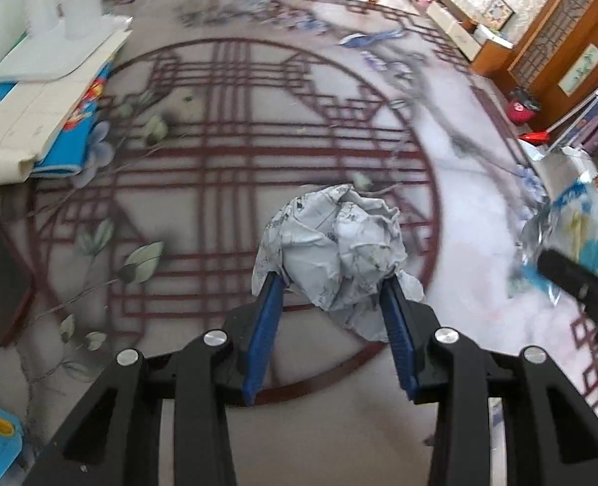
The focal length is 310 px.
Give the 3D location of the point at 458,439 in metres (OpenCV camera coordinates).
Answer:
(0.028, 0.039, 0.043)

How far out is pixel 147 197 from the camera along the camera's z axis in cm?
23.8

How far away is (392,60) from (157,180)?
0.391 m

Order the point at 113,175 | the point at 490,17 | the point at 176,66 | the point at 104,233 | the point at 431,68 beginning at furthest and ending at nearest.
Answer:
the point at 490,17, the point at 431,68, the point at 176,66, the point at 113,175, the point at 104,233

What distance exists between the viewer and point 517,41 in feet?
5.531

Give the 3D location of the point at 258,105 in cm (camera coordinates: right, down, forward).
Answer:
(-4.7, -14.6, 30.3)

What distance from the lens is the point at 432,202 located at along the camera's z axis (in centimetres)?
29.2

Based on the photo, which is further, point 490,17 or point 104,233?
point 490,17

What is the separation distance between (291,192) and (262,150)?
5.4 centimetres

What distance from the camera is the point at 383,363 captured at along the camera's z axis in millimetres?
218

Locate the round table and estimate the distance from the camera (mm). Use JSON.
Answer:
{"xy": [315, 452], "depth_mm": 183}

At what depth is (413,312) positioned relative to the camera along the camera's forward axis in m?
0.089

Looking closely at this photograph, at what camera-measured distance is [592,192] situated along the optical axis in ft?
0.426

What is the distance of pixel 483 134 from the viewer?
1.210 ft

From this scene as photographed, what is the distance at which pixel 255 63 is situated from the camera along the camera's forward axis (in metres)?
0.335

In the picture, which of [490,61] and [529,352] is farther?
[490,61]

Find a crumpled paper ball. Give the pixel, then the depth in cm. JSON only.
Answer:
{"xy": [335, 254], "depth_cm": 11.1}

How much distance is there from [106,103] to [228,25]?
226 mm

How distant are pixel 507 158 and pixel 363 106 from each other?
235 mm
